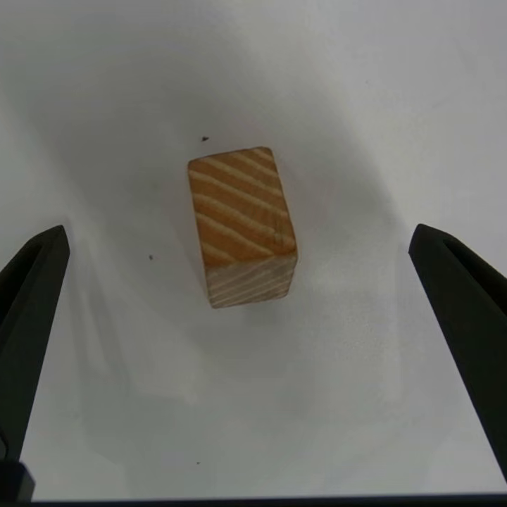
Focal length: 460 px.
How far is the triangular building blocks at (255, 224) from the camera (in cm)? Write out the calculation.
Physical size ≈ 2.5 cm
Opposite edges: (198, 234), (291, 219)
Apparent size = √((291 − 198)² + (234 − 219)²) = 94 px
Distance from the camera = focal length × physical size / apparent size = 460 × 2.5 / 94 = 12.2 cm
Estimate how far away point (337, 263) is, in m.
0.146
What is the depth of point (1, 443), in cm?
7.8
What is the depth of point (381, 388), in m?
0.164
